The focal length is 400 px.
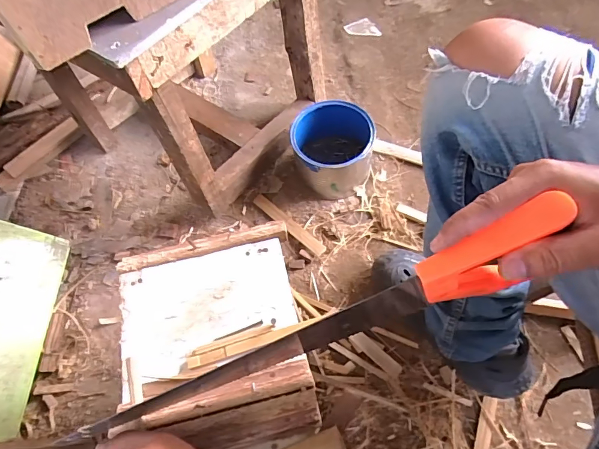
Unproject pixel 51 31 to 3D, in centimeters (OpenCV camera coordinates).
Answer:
(-26.3, -20.5, 41.7)

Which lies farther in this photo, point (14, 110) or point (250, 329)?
point (14, 110)

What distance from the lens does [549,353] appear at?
2.139 feet

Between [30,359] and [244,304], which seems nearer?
[244,304]

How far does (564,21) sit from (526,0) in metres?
0.12

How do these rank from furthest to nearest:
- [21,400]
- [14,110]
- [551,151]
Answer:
[14,110]
[21,400]
[551,151]

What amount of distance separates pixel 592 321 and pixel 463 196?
6.89 inches

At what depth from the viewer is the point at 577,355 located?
0.65m

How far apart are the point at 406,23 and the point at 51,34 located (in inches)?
35.18

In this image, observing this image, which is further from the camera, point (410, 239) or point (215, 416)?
point (410, 239)

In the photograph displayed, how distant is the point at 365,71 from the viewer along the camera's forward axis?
0.97 m

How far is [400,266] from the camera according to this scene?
682mm

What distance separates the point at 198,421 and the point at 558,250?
11.69 inches

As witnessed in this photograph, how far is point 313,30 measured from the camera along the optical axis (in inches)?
28.63

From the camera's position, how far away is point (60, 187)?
2.775ft

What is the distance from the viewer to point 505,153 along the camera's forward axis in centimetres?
41.8

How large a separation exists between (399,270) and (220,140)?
450 millimetres

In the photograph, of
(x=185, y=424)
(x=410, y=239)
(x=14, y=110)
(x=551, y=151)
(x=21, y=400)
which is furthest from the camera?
(x=14, y=110)

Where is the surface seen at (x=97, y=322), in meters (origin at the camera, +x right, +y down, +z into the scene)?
(-0.363, 0.175, 0.709)

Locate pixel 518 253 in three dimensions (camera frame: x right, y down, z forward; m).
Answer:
(0.135, 0.018, 0.250)

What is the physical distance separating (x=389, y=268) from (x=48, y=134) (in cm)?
77.5

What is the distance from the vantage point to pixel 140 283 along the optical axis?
422 mm

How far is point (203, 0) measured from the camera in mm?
486
